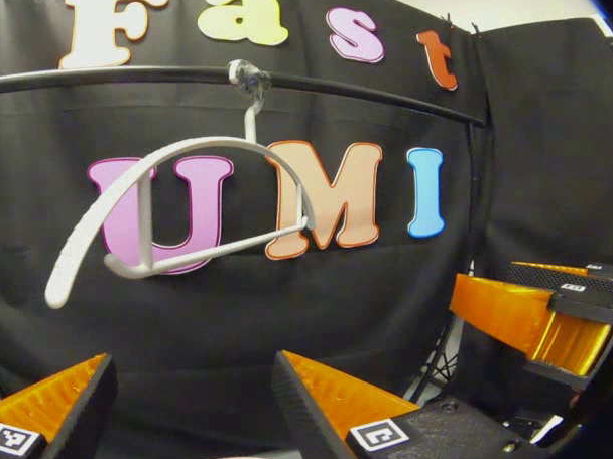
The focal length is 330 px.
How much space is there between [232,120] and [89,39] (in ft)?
1.251

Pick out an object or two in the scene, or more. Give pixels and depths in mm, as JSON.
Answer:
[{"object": "rail", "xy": [152, 78], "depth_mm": 180}]

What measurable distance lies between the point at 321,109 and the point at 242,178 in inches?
10.21

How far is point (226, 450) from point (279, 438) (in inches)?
6.07

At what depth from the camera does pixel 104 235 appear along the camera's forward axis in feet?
1.693

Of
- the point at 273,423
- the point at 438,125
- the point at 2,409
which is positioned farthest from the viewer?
the point at 438,125

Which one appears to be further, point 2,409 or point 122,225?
point 122,225

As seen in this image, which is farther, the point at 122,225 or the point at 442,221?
the point at 442,221

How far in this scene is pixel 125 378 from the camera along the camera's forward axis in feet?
1.831

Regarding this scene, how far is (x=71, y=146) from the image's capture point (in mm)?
476

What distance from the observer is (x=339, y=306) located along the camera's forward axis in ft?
2.471

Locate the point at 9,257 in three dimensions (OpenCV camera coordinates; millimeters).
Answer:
(-571, 73, 432)

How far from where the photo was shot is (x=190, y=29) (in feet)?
1.790

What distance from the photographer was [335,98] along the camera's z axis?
2.290ft

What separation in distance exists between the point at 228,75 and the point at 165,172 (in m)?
0.406

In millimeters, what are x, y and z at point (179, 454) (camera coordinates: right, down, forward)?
(-275, 737, 656)

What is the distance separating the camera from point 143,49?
0.507 m

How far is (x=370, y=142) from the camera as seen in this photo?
0.746m
